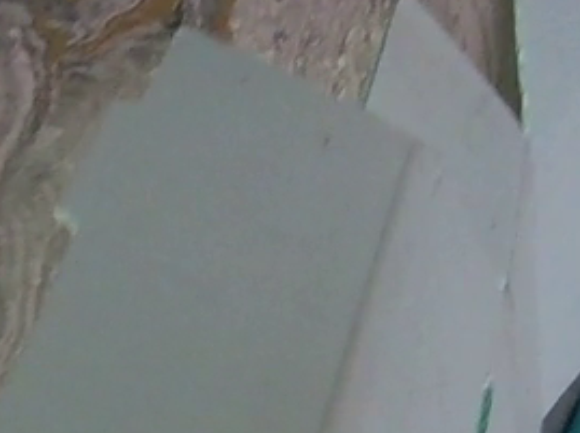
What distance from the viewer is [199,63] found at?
11.2 cm

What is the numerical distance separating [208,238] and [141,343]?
0.052 feet

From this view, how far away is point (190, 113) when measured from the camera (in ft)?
0.355

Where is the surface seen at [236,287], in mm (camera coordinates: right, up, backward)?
(-6, -8, -98)

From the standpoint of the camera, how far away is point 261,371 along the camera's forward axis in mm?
94

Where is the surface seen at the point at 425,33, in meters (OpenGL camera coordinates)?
(0.025, 0.034, -0.168)

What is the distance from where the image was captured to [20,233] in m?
0.115

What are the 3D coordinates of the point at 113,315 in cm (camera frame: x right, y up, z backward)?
(-2.0, -1.1, -9.2)

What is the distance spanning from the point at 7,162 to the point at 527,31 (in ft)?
0.424

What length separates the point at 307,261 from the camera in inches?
4.04

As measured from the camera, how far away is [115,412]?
87 millimetres

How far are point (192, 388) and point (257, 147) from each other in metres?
0.033

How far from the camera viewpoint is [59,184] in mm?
116

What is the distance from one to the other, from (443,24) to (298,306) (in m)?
0.091

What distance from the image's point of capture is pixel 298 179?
10.8 cm

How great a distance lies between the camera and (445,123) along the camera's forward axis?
180 mm

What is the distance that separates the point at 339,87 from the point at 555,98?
0.089 meters
